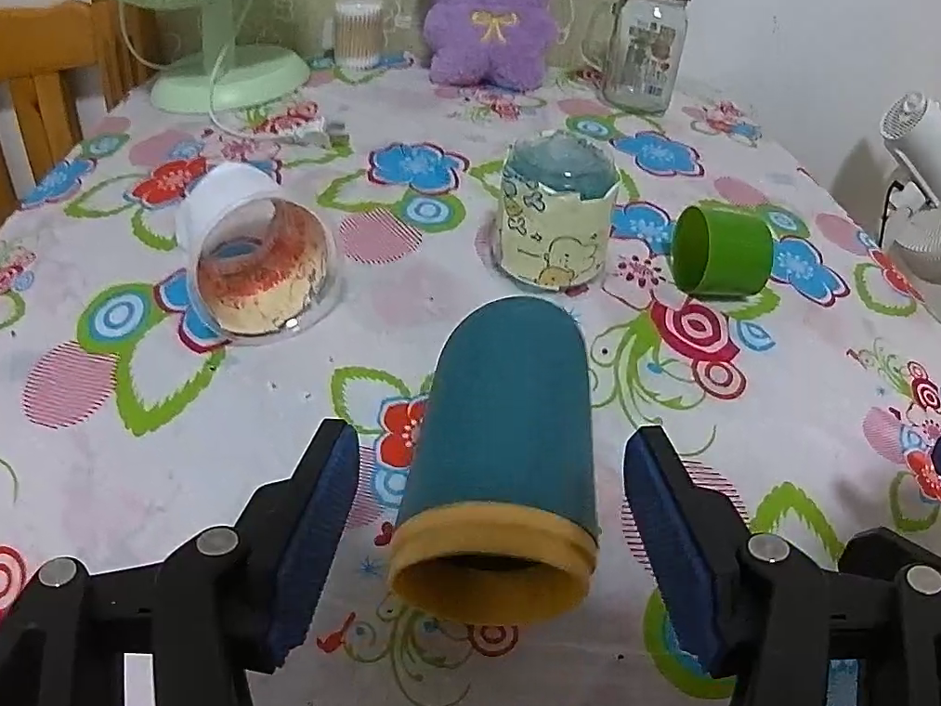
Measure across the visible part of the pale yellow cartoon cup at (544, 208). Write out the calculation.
Physical size: about 6.1 cm
Endpoints: (497, 199), (611, 223)
Apparent size = sqrt((611 - 497)^2 + (223 - 199)^2) = 116 px
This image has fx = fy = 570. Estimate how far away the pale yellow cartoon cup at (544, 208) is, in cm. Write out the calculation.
Distance from the camera = focal length * physical size / apparent size = 570 * 6.1 / 116 = 30.0 cm
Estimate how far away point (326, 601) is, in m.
0.173
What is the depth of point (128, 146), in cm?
42.1
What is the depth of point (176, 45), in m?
0.591
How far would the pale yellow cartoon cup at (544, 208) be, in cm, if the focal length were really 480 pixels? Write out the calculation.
Distance from the camera = focal length * physical size / apparent size = 480 * 6.1 / 116 = 25.2 cm
